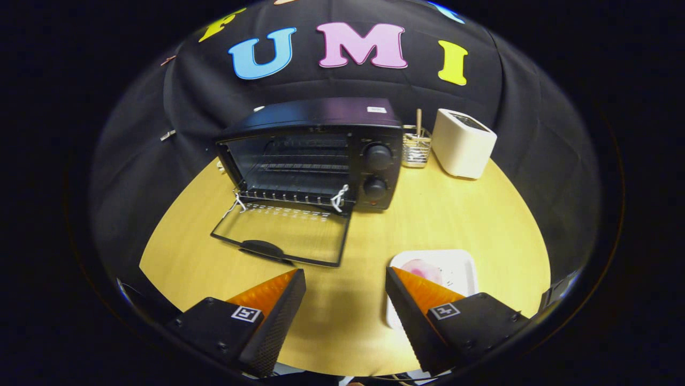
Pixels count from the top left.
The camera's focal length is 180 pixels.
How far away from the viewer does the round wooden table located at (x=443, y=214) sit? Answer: 0.320 m.
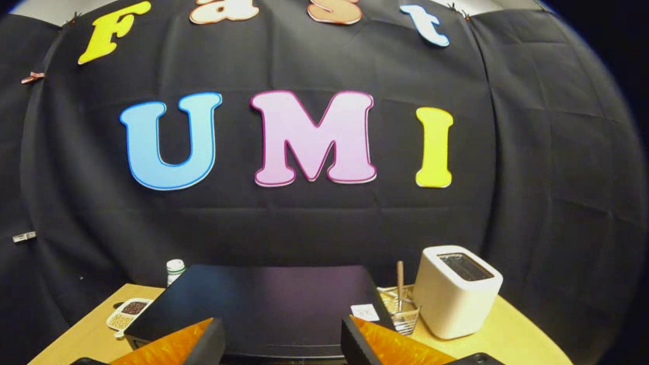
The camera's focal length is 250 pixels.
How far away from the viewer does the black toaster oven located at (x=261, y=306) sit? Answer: 0.267 m.
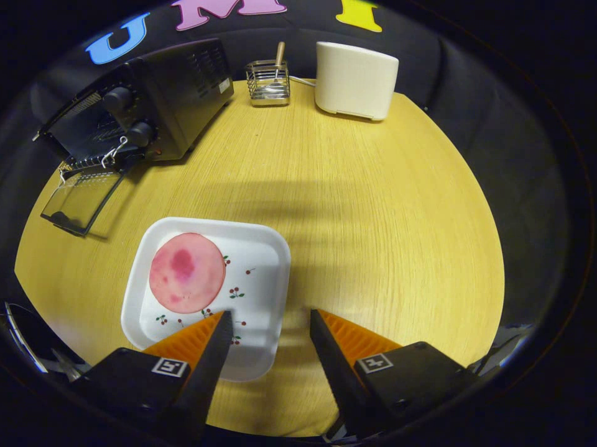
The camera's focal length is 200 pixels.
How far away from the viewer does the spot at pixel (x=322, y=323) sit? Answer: 0.120 m.
